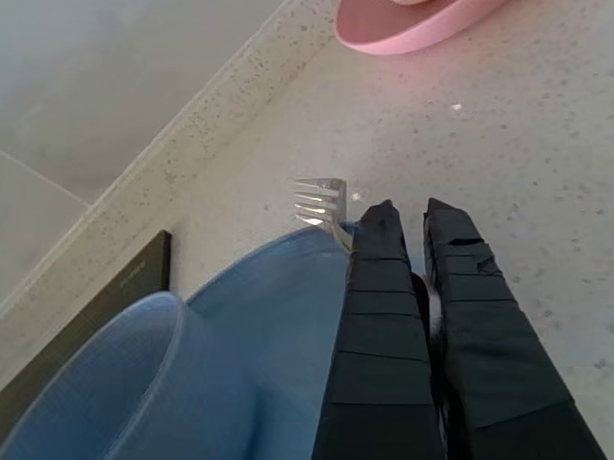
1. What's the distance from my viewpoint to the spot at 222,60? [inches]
19.0
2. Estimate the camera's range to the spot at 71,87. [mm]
478
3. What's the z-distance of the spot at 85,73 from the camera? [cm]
47.5
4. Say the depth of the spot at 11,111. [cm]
48.1
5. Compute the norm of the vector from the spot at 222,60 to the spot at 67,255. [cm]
23.1
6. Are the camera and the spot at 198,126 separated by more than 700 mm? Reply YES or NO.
NO
